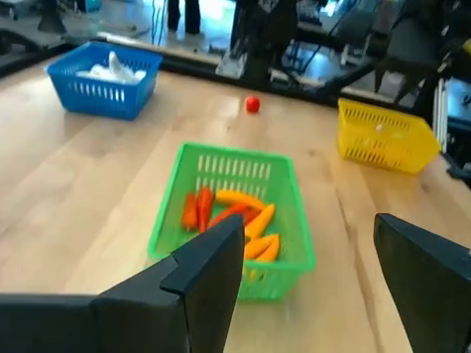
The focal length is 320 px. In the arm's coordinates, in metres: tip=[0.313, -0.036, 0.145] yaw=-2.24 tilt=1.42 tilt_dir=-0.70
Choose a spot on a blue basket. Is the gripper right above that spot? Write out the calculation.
Blue basket: pixel (94, 96)
Where the gripper would land: below the picture
Offset right in the picture ≈ -0.240 m
Offset up in the picture ≈ 0.328 m
Picture right, in the arm's axes = (cos(yaw), sin(yaw)) = (cos(-2.24), sin(-2.24)) = (-0.620, -0.784)
Picture up, in the arm's axes = (-sin(yaw), cos(yaw)) = (0.784, -0.620)
Move = offset right · picture right + offset up · picture up = -0.240 · (-0.620, -0.784) + 0.328 · (0.784, -0.620) = (0.406, -0.015) m
Target = tip + move = (0.313, -0.036) + (0.406, -0.015) = (0.719, -0.051) m
Length of the move = √(0.406² + (-0.015)²) = 0.406 m
Lined up (within 0.02 m)? 0.406 ≥ 0.02, so no
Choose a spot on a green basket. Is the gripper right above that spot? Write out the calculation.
Green basket: pixel (253, 173)
Where the gripper would land: below the picture
Offset right in the picture ≈ -0.019 m
Offset up in the picture ≈ 0.213 m
Picture right, in the arm's axes = (cos(yaw), sin(yaw)) = (cos(-2.24), sin(-2.24)) = (-0.620, -0.784)
Picture up, in the arm's axes = (-sin(yaw), cos(yaw)) = (0.784, -0.620)
Move = offset right · picture right + offset up · picture up = -0.019 · (-0.620, -0.784) + 0.213 · (0.784, -0.620) = (0.179, -0.117) m
Target = tip + move = (0.313, -0.036) + (0.179, -0.117) = (0.492, -0.153) m
Length of the move = √(0.179² + (-0.117)²) = 0.214 m
Lined up (within 0.02 m)? 0.214 ≥ 0.02, so no
